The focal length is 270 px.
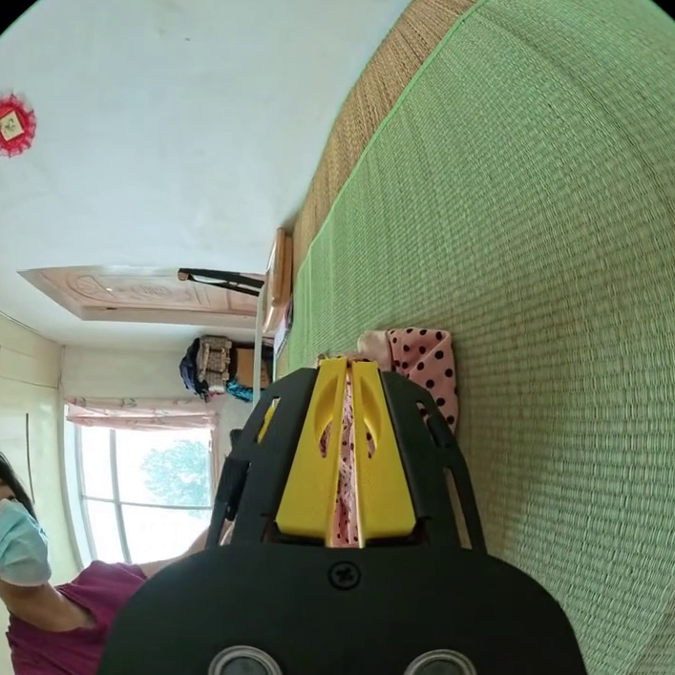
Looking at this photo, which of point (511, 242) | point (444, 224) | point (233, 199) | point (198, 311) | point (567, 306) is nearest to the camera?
point (567, 306)

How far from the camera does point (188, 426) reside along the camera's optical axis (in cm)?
299.6

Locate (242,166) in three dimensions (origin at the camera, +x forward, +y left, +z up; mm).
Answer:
(785, 318, 582)

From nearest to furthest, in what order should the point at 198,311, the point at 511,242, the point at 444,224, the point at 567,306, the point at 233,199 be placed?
the point at 567,306, the point at 511,242, the point at 444,224, the point at 233,199, the point at 198,311

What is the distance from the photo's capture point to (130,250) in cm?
115.6

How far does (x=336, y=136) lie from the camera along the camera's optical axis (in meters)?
0.620

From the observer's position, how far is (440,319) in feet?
0.807

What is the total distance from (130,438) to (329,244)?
401.1 centimetres

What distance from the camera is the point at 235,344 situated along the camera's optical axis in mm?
2891

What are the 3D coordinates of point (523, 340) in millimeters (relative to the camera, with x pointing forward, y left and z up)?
(156, -126, 1)

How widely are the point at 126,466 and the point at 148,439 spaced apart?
0.586m

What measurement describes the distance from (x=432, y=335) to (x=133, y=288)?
2282 mm

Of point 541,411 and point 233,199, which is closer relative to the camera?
point 541,411

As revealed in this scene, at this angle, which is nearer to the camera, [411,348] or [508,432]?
[508,432]

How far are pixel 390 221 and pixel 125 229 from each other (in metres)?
1.296

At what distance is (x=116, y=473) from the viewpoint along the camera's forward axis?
2.741 metres

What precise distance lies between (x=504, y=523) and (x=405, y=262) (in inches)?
11.31

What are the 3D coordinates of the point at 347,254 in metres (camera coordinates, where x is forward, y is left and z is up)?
(0.506, -0.018, 0.160)

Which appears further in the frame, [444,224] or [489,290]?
[444,224]

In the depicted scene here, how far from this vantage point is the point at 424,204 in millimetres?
281

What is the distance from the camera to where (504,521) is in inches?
5.46

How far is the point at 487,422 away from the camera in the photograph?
17.6cm

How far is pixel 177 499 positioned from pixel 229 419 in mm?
1513
